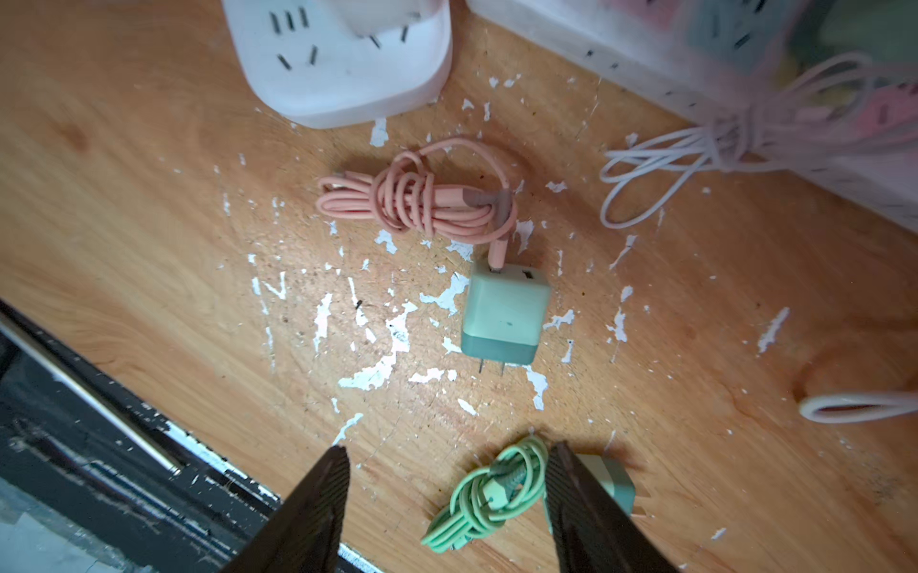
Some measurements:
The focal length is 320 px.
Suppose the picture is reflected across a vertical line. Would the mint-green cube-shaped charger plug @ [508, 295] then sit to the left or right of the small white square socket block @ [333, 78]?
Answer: left
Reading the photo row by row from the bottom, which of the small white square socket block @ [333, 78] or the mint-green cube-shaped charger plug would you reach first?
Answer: the mint-green cube-shaped charger plug
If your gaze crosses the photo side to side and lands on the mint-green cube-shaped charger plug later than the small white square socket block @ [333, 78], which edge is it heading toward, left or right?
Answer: right
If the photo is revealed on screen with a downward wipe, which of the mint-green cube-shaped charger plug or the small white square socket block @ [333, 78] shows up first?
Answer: the small white square socket block
